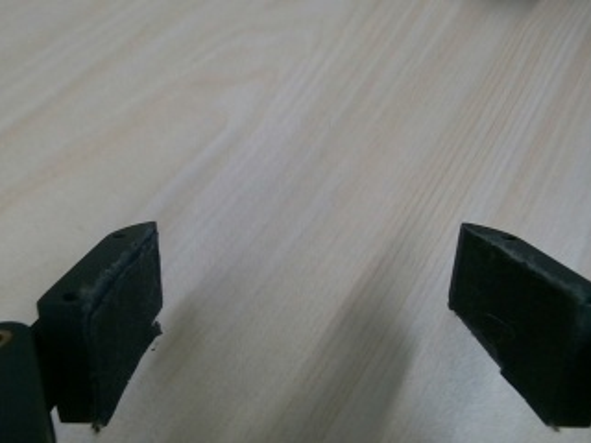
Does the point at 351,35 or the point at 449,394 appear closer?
the point at 449,394

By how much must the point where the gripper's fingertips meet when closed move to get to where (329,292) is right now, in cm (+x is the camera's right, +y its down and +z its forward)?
(0.7, 1.4, 0.9)

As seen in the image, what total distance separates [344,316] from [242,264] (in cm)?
3.4

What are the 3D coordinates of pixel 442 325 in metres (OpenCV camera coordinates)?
(0.043, 0.031, 0.122)

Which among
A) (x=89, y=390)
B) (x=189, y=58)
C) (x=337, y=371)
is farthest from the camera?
(x=189, y=58)

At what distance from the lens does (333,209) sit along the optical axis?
5.32 inches

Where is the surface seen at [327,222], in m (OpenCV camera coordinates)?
(0.010, 0.000, 0.133)

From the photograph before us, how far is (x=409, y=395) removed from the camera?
4.41 inches

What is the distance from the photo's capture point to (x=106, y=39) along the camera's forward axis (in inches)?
6.33

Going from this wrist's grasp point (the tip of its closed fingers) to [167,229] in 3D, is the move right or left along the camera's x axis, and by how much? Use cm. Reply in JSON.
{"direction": "left", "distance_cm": 4.4}

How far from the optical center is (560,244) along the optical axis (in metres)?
0.138

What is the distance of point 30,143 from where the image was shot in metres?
0.135

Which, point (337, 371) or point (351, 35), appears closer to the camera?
point (337, 371)

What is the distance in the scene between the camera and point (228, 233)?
0.418 ft

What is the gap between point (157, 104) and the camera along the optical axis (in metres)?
0.148

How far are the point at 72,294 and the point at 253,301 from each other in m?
0.062

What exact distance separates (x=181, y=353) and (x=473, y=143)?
126mm

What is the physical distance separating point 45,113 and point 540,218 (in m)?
0.180

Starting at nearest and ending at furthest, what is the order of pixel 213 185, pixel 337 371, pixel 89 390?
pixel 89 390
pixel 337 371
pixel 213 185

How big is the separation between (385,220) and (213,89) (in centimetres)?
8.2

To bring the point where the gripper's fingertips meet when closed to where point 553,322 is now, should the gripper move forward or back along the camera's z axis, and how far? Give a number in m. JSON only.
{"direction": "back", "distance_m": 0.042}

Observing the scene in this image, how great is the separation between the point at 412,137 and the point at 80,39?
140mm

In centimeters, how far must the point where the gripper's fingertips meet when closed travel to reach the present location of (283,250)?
1.5

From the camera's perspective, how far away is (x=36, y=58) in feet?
0.501

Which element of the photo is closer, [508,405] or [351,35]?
[508,405]

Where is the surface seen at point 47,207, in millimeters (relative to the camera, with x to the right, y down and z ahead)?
(-81, -4, 125)

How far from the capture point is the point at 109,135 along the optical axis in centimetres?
13.9
